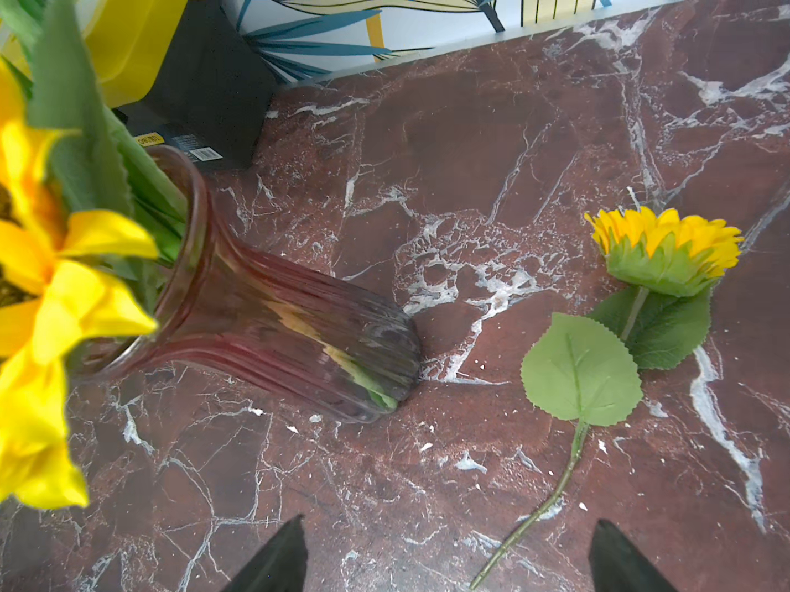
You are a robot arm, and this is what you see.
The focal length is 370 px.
[request] Quick one: lateral offset from the jaws to the ribbed reddish vase in metres?
[reply] left 0.10
[request] Quick one: lateral offset from the jaws to the leafy green stem near x=514, y=537 in metres?
[reply] right 0.05
[request] Quick one: lateral offset from the jaws to the sunflower near x=669, y=254 in metres?
[reply] right 0.13
